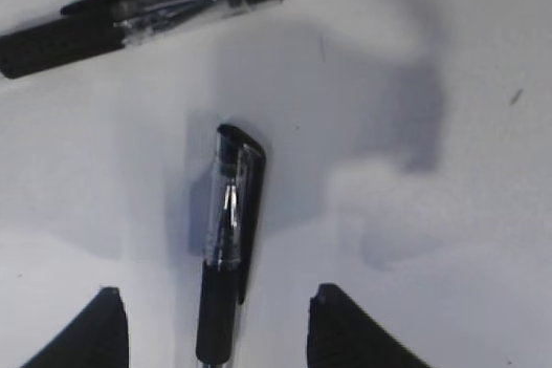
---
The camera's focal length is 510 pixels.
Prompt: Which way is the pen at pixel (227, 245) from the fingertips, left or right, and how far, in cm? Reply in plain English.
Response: Probably 0.4 centimetres to the right.

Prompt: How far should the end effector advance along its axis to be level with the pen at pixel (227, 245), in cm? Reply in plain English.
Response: Close to 1.9 centimetres.

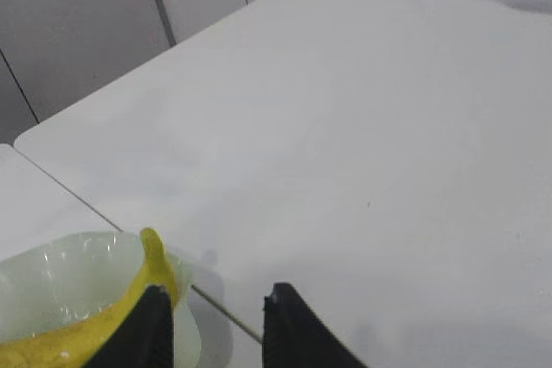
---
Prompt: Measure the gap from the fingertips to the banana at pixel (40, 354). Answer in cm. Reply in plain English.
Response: 31.0 centimetres from the fingertips.

